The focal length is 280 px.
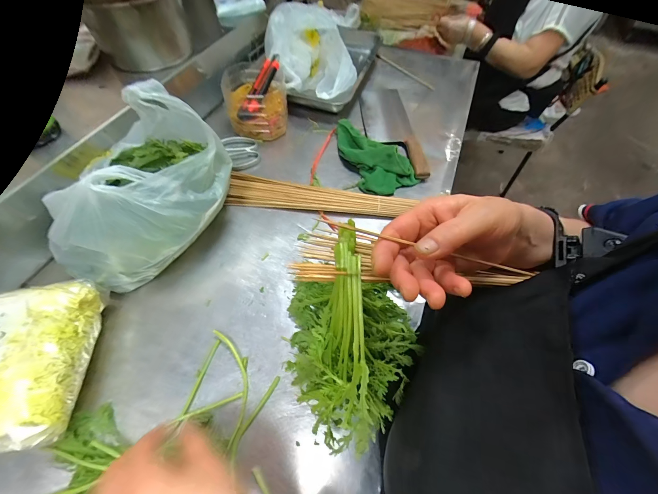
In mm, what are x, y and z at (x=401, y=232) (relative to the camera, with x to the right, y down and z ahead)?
(55, -11, 214)

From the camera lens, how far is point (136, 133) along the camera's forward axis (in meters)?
0.44

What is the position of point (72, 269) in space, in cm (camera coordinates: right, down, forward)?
(-37.3, 3.3, 40.6)

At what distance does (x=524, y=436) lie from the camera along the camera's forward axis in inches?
6.05

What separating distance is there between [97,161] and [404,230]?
468mm

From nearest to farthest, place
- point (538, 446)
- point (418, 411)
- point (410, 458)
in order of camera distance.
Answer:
point (538, 446)
point (410, 458)
point (418, 411)

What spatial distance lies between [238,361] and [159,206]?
9.30 inches

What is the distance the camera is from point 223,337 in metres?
0.40

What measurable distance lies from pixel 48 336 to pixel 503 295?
1.595 ft

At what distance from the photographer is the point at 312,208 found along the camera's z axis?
0.53 metres

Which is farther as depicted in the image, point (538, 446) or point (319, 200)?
point (319, 200)

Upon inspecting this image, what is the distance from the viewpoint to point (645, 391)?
13.4 cm

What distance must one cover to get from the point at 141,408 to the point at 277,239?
29.9 cm

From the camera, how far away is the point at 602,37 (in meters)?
1.49

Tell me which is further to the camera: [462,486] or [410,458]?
[410,458]

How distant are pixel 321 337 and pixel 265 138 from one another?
0.53 meters

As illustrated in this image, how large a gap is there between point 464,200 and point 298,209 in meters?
0.36

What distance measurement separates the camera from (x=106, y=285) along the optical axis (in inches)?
16.09

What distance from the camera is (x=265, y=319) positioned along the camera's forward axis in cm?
42.2

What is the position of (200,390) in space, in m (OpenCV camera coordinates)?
(-0.169, 0.190, 0.367)

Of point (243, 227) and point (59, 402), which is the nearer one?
point (59, 402)

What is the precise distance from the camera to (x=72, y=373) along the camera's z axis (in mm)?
331

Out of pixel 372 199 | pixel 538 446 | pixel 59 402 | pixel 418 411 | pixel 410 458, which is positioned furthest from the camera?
pixel 372 199
